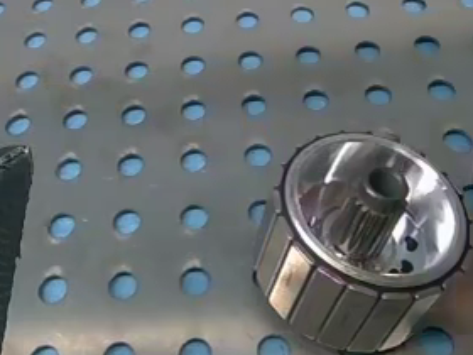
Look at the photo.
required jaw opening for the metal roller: 3.4 cm.
